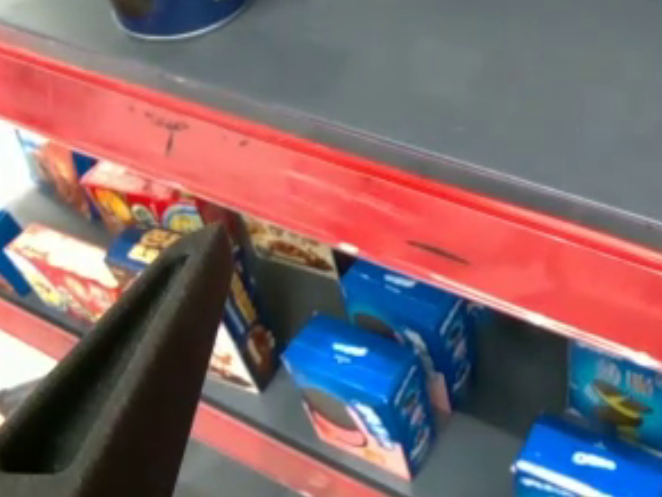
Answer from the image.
Query: Distance of pixel column 474, row 91 from the lens (inches)?
Result: 11.6 in
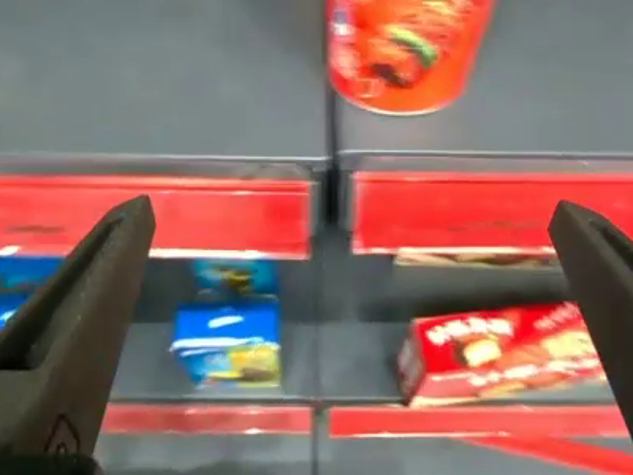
Query: Distance of pixel column 424, row 10 from the lens (inches)?
Result: 8.1 in
